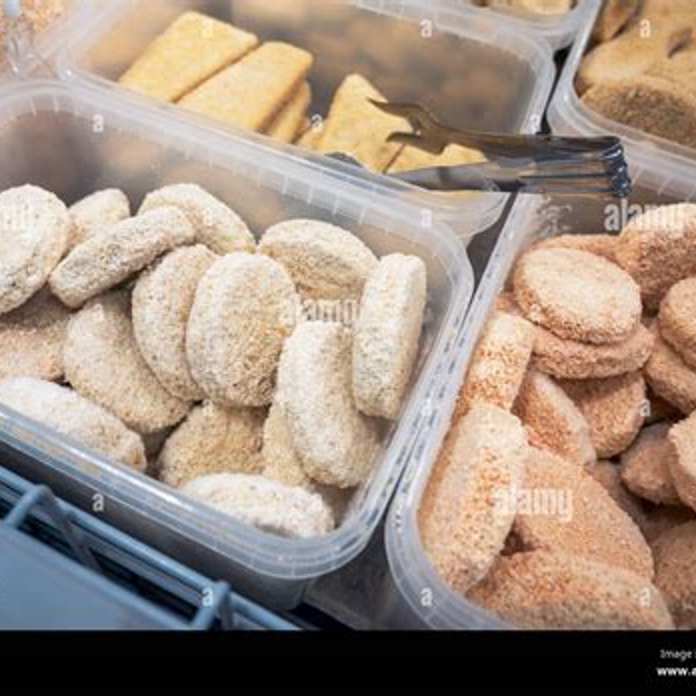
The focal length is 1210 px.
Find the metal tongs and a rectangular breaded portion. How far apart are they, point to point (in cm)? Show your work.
Metal tongs: at (513, 161), depth ≈ 74.0 cm
Rectangular breaded portion: at (187, 57), depth ≈ 86.8 cm
Offset across the image ≈ 23.3 cm
Depth offset = 86.8 − 74.0 = 12.8 cm
Straight-line distance = √(offset across the image² + depth offset²) = √(23.3² + 12.8²) = 26.6 cm
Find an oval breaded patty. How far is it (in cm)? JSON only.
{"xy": [571, 595], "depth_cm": 59.9}
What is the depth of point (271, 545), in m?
0.600
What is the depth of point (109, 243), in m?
0.677
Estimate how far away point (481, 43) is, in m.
0.869
